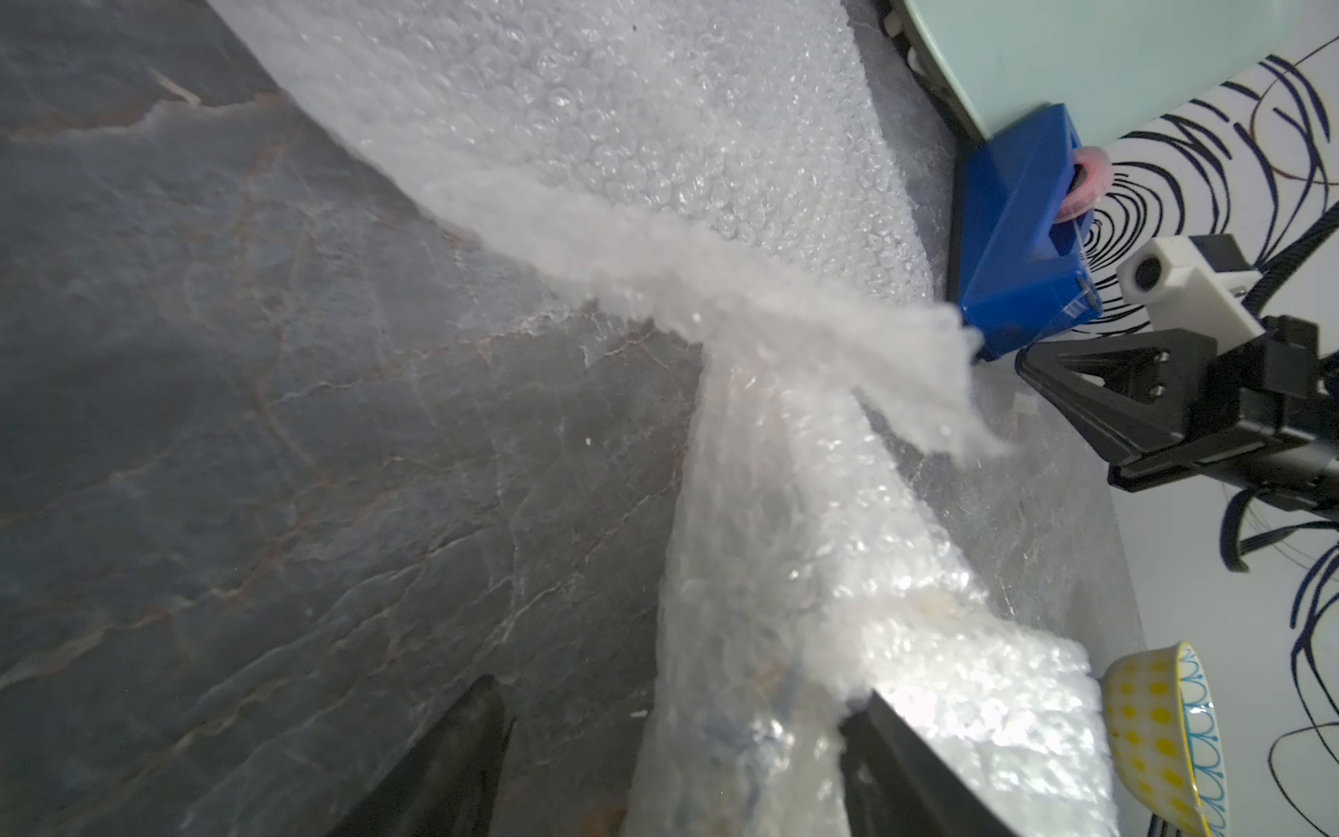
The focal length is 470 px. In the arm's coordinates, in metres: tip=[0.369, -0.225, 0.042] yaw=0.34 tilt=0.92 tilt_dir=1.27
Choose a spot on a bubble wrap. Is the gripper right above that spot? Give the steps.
Bubble wrap: pixel (653, 146)
Going straight down, the gripper lands at: (666, 686)
Error right in the image ≈ 0.012 m, ignoring height (the point only appears left of the landing spot because of the viewpoint)
Error up in the image ≈ 0.143 m
Image right, in the arm's axes = (cos(yaw), sin(yaw)) = (cos(0.34), sin(0.34)) = (0.943, 0.333)
Image up, in the arm's axes = (-sin(yaw), cos(yaw)) = (-0.333, 0.943)
Move = error right × image right + error up × image up = 0.012 × (0.943, 0.333) + 0.143 × (-0.333, 0.943) = (-0.036, 0.139) m
Target = tip + move = (0.369, -0.225) + (-0.036, 0.139) = (0.333, -0.086) m
Length of the move = √((-0.036)² + 0.139²) = 0.144 m
Lined up (within 0.02 m)? 0.144 ≥ 0.02, so no
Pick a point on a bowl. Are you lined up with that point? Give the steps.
Bowl: pixel (1155, 690)
Going straight down, the gripper lands at: (666, 686)
Error right in the image ≈ 0.386 m
Error up in the image ≈ -0.063 m
Image right, in the arm's axes = (cos(yaw), sin(yaw)) = (cos(0.34), sin(0.34)) = (0.943, 0.333)
Image up, in the arm's axes = (-sin(yaw), cos(yaw)) = (-0.333, 0.943)
Move = error right × image right + error up × image up = 0.386 × (0.943, 0.333) + (-0.063) × (-0.333, 0.943) = (0.385, 0.069) m
Target = tip + move = (0.369, -0.225) + (0.385, 0.069) = (0.754, -0.156) m
Length of the move = √(0.385² + 0.069²) = 0.391 m
Lined up (within 0.02 m)? 0.391 ≥ 0.02, so no
